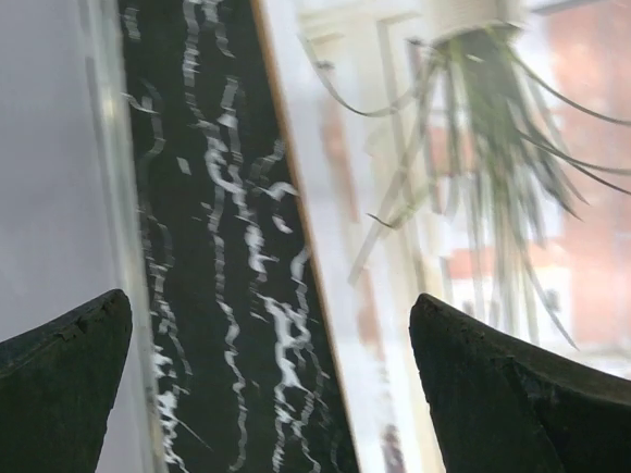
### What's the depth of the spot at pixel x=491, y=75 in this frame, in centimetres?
Approximately 23.7 centimetres.

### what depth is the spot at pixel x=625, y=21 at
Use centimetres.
Roughly 22.3 centimetres.

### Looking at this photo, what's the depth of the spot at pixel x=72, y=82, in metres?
0.275 metres or so.

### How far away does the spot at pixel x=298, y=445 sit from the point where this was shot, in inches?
Maybe 12.5 inches.

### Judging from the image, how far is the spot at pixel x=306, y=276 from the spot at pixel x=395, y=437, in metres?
About 0.118 metres.

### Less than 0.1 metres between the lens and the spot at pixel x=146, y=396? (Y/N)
N.

